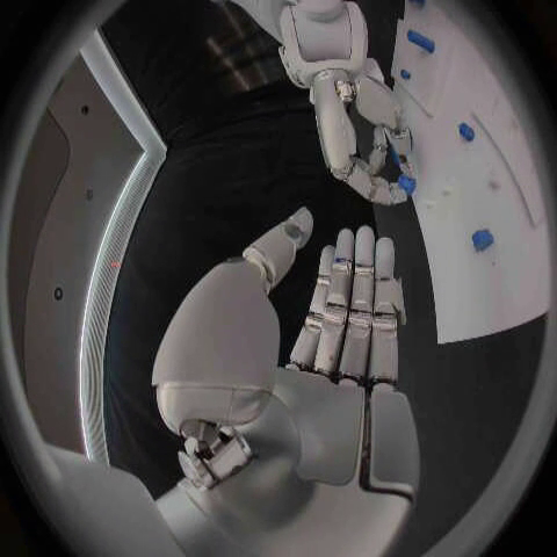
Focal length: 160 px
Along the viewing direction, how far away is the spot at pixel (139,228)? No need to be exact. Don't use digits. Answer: ninety-nine centimetres
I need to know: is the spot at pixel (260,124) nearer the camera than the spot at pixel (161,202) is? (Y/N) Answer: N
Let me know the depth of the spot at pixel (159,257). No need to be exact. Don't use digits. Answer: eighty-six centimetres
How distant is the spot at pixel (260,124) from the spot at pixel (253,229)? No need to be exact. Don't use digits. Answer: ninety-eight centimetres
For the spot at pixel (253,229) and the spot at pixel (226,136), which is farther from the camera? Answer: the spot at pixel (226,136)
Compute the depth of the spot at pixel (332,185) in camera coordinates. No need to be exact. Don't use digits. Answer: eighty-eight centimetres
